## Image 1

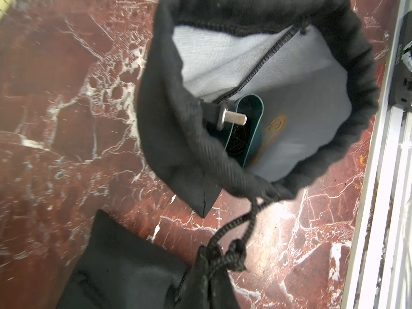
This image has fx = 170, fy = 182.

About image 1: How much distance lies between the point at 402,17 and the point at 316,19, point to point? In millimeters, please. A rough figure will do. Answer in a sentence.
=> The point at 402,17 and the point at 316,19 are 446 mm apart.
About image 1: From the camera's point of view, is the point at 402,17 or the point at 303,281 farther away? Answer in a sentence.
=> Comparing the point at 303,281 with the point at 402,17, the object at greater depth is the point at 402,17.
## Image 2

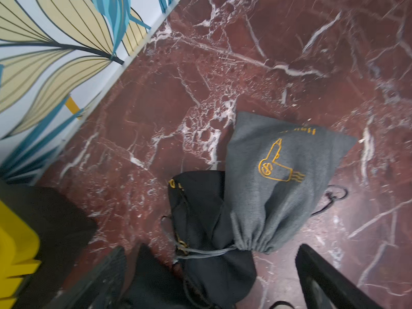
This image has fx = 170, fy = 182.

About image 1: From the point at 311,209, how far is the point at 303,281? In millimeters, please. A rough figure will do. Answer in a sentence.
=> In the real scene, the point at 311,209 and the point at 303,281 are separated by 103 mm, point to point.
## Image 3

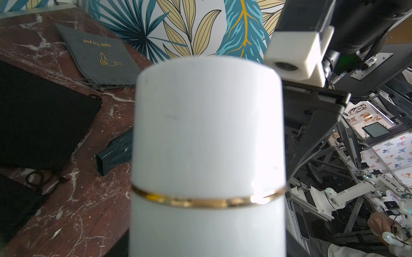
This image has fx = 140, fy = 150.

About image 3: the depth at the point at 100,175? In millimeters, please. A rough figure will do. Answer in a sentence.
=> The point at 100,175 sits 339 mm from the camera.
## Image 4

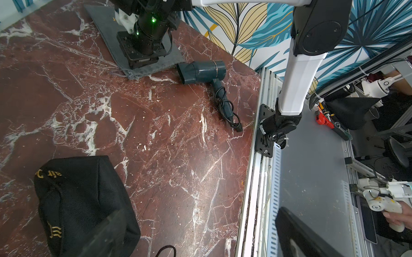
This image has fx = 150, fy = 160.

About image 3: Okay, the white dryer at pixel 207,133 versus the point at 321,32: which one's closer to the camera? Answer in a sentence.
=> Between the white dryer at pixel 207,133 and the point at 321,32, the one more in the foreground is the white dryer at pixel 207,133.
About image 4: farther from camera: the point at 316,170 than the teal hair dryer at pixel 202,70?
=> yes
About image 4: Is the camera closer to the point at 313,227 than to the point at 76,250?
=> no
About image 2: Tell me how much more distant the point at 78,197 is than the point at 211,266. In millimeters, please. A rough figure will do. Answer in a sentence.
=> How much farther the point at 78,197 is than the point at 211,266 from the camera: 132 mm.
